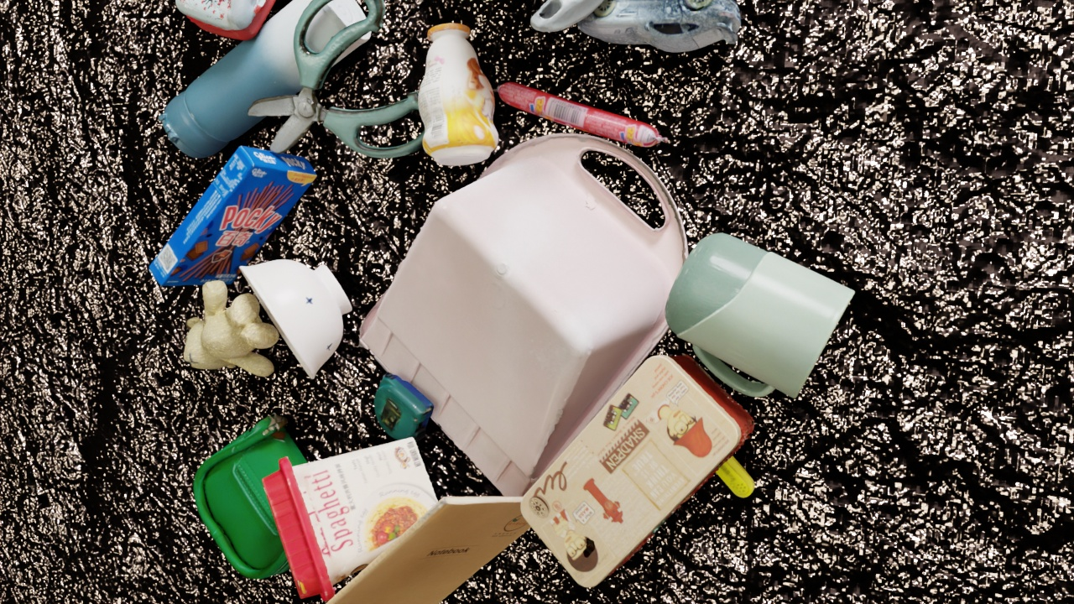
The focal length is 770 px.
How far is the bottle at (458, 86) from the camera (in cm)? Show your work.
Opposite edges: (447, 23), (462, 165)
Physical size ~ 11.8 cm
Apparent size = sqrt((462 - 447)**2 + (165 - 23)**2) = 143 px
Distance from the camera = focal length * physical size / apparent size = 770 * 11.8 / 143 = 63.5 cm
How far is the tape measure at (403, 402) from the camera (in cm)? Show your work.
Opposite edges: (396, 375), (396, 439)
Physical size ~ 5.7 cm
Apparent size = 439 - 375 = 64 px
Distance from the camera = focal length * physical size / apparent size = 770 * 5.7 / 64 = 68.6 cm
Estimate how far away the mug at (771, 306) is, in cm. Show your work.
Opposite edges: (675, 281), (820, 353)
Physical size ~ 11.6 cm
Apparent size = sqrt((820 - 675)**2 + (353 - 281)**2) = 162 px
Distance from the camera = focal length * physical size / apparent size = 770 * 11.6 / 162 = 55.1 cm
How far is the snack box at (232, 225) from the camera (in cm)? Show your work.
Opposite edges: (284, 154), (180, 285)
Physical size ~ 15.6 cm
Apparent size = sqrt((284 - 180)**2 + (285 - 154)**2) = 167 px
Distance from the camera = focal length * physical size / apparent size = 770 * 15.6 / 167 = 71.9 cm
